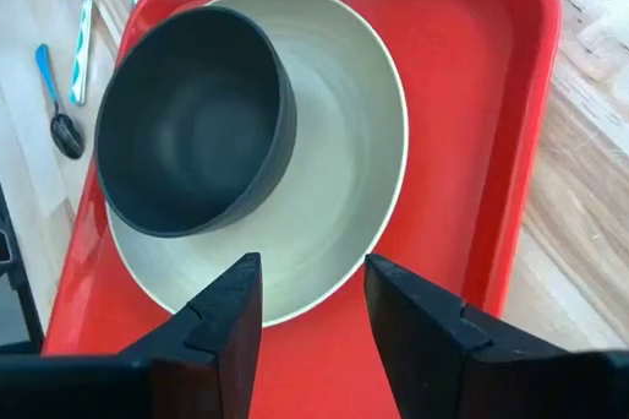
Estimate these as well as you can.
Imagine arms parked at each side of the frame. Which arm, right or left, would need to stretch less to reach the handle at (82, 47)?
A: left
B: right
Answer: A
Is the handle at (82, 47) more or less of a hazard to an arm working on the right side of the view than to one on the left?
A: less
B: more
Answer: A
